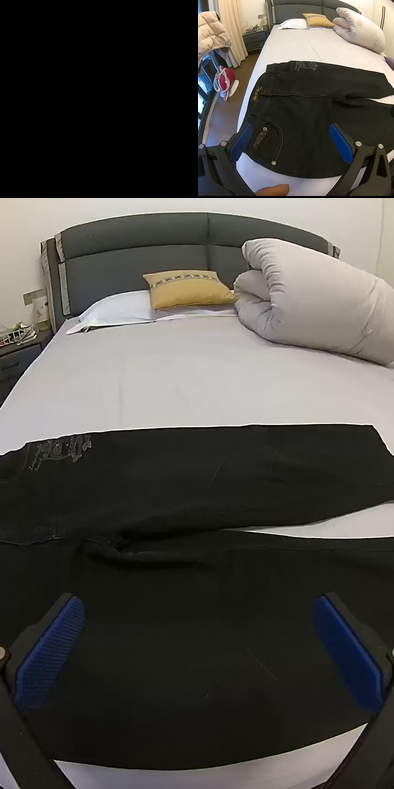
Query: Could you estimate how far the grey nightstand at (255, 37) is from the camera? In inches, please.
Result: 51.9 inches
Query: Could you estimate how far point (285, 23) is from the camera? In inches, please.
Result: 45.2 inches
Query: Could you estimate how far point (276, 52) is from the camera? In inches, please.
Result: 26.9 inches
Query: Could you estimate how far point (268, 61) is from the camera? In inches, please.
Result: 23.4 inches
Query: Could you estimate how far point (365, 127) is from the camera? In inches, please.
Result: 11.2 inches
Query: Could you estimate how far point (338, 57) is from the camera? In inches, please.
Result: 26.5 inches
